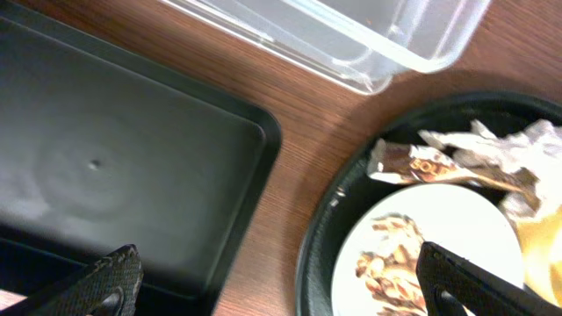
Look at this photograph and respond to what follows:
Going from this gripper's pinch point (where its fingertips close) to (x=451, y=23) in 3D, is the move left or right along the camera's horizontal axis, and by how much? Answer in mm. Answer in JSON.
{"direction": "right", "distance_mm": 103}

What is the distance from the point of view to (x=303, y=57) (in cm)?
25.6

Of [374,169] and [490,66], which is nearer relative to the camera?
[374,169]

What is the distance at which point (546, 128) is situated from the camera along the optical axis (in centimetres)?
24.6

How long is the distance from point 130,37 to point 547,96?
41.2cm

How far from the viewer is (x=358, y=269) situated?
26.2cm

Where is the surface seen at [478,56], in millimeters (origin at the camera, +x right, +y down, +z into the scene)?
(197, -102, 284)

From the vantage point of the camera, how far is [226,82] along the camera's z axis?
25.0 cm

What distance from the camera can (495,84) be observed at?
28.7cm

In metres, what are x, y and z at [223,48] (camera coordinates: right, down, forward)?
(-0.051, -0.096, 0.248)

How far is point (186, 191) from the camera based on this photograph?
24.8 centimetres

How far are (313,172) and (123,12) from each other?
212 millimetres

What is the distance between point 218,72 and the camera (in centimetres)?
24.9

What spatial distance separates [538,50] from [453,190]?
7.15 inches

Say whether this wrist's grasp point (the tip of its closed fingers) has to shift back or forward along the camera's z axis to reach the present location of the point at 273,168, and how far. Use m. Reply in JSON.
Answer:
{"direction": "forward", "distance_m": 0.163}

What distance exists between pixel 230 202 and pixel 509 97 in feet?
0.918

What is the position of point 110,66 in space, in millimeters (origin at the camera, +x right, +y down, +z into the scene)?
(-143, -76, 235)

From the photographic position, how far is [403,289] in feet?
0.841

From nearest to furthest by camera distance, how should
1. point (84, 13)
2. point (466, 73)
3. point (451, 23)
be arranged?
point (451, 23) → point (84, 13) → point (466, 73)

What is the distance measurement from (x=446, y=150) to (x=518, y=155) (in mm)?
54

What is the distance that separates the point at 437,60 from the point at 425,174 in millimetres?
116

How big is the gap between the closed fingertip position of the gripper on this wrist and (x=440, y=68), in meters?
0.141

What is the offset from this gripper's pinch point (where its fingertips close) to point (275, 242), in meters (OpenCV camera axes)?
(-0.005, 0.044, 0.167)

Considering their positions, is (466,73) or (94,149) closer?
(94,149)

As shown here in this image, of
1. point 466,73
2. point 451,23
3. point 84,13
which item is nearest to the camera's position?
point 451,23

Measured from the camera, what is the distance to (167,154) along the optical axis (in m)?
0.244
